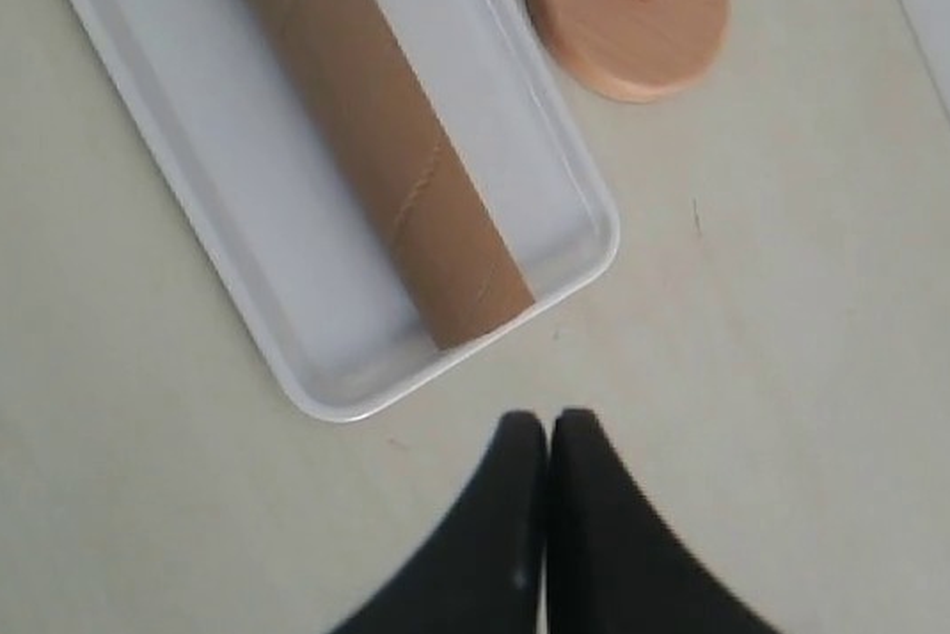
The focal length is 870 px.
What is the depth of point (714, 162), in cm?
52.6
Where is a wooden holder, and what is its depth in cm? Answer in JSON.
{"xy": [629, 7], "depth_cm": 48.8}
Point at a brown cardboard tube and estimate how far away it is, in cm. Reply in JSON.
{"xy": [356, 98], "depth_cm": 37.0}
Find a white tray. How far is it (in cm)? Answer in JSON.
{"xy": [222, 189], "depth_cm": 39.4}
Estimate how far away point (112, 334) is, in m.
0.366
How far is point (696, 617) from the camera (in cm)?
7.1
